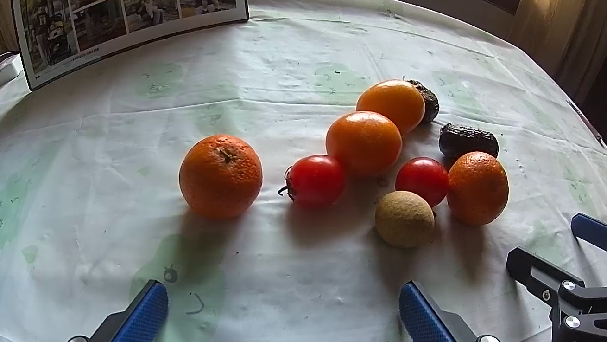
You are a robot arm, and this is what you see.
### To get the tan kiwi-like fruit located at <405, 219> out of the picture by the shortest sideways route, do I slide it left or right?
right

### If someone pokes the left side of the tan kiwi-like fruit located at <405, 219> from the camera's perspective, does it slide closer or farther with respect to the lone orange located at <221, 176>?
farther

